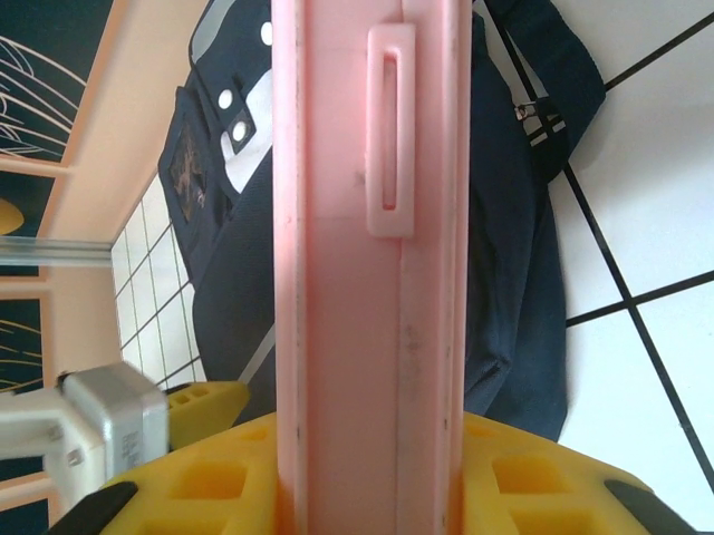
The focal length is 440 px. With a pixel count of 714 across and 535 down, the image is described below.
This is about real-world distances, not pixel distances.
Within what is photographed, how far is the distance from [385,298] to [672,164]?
0.195 meters

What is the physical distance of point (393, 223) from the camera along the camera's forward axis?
62mm

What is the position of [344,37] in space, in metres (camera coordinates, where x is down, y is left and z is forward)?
(-0.033, 0.002, 0.062)

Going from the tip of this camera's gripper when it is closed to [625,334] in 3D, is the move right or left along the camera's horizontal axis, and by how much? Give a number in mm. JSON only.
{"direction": "right", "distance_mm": 125}

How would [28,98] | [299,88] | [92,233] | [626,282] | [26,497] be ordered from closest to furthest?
1. [299,88]
2. [626,282]
3. [28,98]
4. [26,497]
5. [92,233]

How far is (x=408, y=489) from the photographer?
0.208ft

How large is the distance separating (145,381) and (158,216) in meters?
0.542

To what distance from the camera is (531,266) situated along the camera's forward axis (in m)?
0.228

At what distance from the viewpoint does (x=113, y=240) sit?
0.864 m

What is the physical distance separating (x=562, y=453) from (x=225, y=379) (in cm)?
27.8

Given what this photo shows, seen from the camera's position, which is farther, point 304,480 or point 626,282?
point 626,282

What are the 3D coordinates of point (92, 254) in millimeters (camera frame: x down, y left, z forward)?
(-36, 537, 888)

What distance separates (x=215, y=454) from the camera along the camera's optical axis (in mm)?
72

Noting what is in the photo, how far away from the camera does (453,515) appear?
6.6 cm

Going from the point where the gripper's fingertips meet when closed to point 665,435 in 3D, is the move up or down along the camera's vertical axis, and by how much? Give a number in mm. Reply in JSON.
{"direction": "down", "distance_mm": 38}

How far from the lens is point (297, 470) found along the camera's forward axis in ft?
0.208

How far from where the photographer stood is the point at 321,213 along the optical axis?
0.062 metres

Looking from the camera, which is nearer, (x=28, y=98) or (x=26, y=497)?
(x=28, y=98)

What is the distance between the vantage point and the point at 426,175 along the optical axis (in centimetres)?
6.2

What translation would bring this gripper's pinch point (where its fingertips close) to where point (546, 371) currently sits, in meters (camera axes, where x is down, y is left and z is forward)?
(0.017, -0.095, 0.132)

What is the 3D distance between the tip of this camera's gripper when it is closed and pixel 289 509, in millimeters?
32

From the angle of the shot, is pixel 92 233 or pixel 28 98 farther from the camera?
pixel 92 233

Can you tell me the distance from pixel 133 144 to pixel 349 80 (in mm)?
688

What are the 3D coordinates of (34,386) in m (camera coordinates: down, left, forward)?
(0.199, 0.562, 0.760)

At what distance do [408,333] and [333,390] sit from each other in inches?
0.54

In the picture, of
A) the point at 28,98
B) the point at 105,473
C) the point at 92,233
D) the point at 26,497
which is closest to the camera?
the point at 105,473

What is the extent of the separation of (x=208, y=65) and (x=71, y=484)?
0.315m
